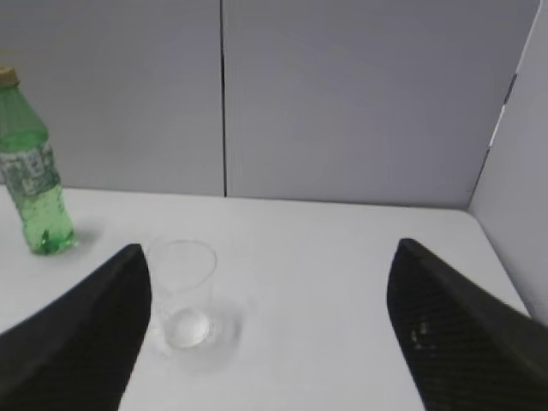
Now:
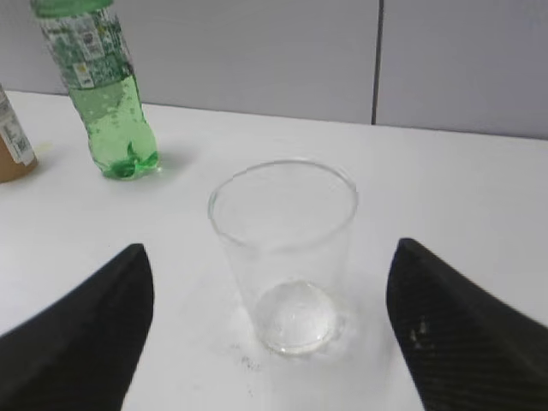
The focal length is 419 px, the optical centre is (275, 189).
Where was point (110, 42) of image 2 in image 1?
[48, 163]
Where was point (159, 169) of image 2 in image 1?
[76, 244]
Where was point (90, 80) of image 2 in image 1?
[33, 190]
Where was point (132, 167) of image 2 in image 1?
[57, 244]
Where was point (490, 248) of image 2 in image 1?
[290, 276]
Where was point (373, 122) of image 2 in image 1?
[225, 195]
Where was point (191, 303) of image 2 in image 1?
hidden
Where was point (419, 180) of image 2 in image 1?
[255, 238]
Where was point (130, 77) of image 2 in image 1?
[59, 183]
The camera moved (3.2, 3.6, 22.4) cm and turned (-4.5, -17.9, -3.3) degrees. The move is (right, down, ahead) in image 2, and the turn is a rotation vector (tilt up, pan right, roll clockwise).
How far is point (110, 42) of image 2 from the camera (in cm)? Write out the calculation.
Same point in image 1: (48, 163)
Lens distortion: small
Without the rotation = (48, 163) rotated by (4.5, 17.9, 3.3) degrees = (198, 126)
Parallax in x = 198 − 110 = 88 px
Pixels from centre = 198 − 275 = -77 px
Depth = (focal length × move right − pixels from centre × move ahead) ÷ parallax = (419 × 3.2 − (-77) × 22.4) ÷ 88 = (1340.8 − (-1724.8)) ÷ 88 = 3065.6 ÷ 88 = 34.8 cm
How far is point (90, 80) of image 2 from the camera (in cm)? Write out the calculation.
Same point in image 1: (33, 190)
Lens distortion: small
Without the rotation = (33, 190) rotated by (4.5, 17.9, 3.3) degrees = (186, 150)
Parallax in x = 186 − 90 = 96 px
Pixels from centre = 186 − 275 = -89 px
Depth = (focal length × move right − pixels from centre × move ahead) ÷ parallax = (419 × 3.2 − (-89) × 22.4) ÷ 96 = (1340.8 − (-1993.6)) ÷ 96 = 3334.4 ÷ 96 = 34.7 cm
